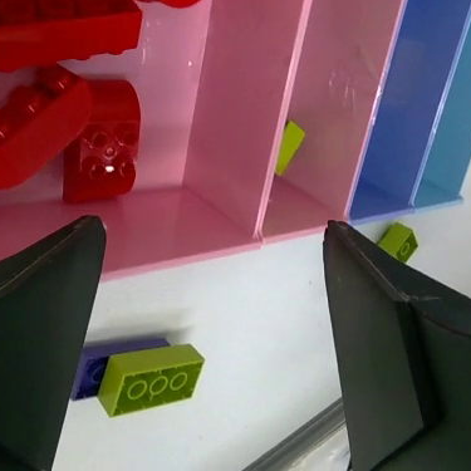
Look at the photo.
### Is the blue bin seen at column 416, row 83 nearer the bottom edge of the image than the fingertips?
No.

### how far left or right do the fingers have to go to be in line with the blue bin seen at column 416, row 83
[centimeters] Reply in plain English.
The sideways correction needed to align the end effector with the blue bin seen at column 416, row 83 is 13.5 cm right.

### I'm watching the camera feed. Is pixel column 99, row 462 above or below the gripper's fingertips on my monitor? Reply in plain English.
In the shot, pixel column 99, row 462 is below the gripper's fingertips.

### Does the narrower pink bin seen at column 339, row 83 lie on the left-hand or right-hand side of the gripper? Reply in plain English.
With the gripper as reference, the narrower pink bin seen at column 339, row 83 sits to the right.

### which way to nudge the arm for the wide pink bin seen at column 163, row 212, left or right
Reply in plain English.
In this image, the wide pink bin seen at column 163, row 212 sits on the gripper's left.

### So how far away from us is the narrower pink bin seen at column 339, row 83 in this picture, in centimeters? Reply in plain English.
Relative to the camera, the narrower pink bin seen at column 339, row 83 sits at a depth of 29.9 cm.

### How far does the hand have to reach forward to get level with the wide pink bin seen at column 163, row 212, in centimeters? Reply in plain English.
To be level with the wide pink bin seen at column 163, row 212, the gripper must still advance 7.1 cm.

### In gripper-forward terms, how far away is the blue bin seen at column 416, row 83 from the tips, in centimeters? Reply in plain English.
The along-axis distance from the fingertips to the blue bin seen at column 416, row 83 works out to 18.4 cm.

